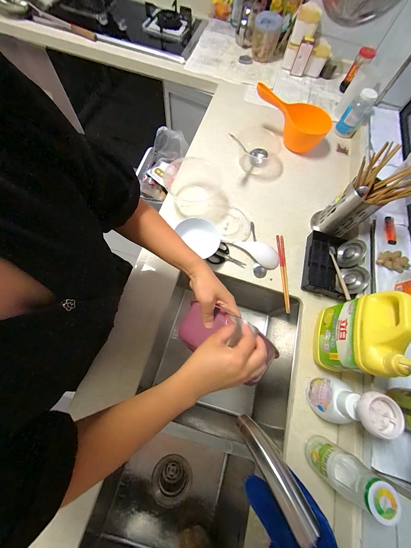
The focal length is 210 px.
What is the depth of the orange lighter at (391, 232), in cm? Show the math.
Endpoints: (387, 216), (392, 245)
True span ≈ 8.1 cm
Apparent span = sqrt((392 - 387)^2 + (245 - 216)^2) = 29 px
Distance = focal length * true span / apparent span = 210 * 8.1 / 29 = 58.7 cm
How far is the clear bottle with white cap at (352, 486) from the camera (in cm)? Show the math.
Endpoints: (306, 442), (400, 518)
True span ≈ 21.5 cm
Apparent span = sqrt((400 - 306)^2 + (518 - 442)^2) = 121 px
Distance = focal length * true span / apparent span = 210 * 21.5 / 121 = 37.3 cm
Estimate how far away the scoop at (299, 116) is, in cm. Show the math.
Endpoints: (256, 92), (332, 124)
True span ≈ 29.7 cm
Apparent span = sqrt((332 - 256)^2 + (124 - 92)^2) = 82 px
Distance = focal length * true span / apparent span = 210 * 29.7 / 82 = 76.1 cm
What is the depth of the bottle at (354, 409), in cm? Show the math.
Endpoints: (306, 391), (405, 423)
True span ≈ 20.3 cm
Apparent span = sqrt((405 - 306)^2 + (423 - 391)^2) = 104 px
Distance = focal length * true span / apparent span = 210 * 20.3 / 104 = 41.0 cm
